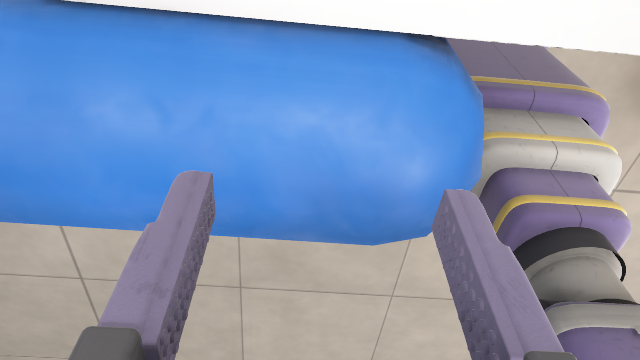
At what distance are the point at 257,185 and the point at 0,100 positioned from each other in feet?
0.451

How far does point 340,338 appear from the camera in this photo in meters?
1.858

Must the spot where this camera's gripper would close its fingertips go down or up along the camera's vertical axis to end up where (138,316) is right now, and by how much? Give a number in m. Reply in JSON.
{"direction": "down", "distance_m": 0.020}

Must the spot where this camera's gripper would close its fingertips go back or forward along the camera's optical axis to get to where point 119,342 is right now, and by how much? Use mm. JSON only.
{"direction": "back", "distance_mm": 55}

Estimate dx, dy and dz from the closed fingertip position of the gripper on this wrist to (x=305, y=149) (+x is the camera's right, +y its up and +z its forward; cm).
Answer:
(-1.0, 2.3, 9.7)

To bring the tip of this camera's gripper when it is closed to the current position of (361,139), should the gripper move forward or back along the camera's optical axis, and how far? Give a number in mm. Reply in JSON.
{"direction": "forward", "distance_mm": 96}

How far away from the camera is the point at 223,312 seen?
5.698 ft

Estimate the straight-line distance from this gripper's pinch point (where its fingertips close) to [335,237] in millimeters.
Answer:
143

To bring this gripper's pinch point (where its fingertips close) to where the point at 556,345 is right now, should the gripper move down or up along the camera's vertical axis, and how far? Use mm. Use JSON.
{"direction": "down", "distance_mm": 28}

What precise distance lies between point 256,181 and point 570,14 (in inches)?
8.08

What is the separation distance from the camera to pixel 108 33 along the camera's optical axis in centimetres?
22.8

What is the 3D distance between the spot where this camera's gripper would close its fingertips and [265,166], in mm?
106

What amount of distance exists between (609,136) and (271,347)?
60.62 inches

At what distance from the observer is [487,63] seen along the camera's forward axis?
63.6cm

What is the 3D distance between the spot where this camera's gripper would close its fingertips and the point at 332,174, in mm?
104

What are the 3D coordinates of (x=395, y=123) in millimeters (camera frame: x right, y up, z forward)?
(41, 31, 228)

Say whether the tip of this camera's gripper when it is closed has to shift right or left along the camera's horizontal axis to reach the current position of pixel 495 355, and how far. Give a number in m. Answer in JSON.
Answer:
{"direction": "right", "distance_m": 0.035}

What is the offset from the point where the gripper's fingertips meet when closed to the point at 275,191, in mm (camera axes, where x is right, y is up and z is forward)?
(-27, 0, 106)

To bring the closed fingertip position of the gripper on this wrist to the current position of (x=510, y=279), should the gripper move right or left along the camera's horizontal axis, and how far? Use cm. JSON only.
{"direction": "right", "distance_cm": 4.3}

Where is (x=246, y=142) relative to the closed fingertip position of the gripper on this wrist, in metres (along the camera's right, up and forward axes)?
(-0.042, 0.027, 0.095)
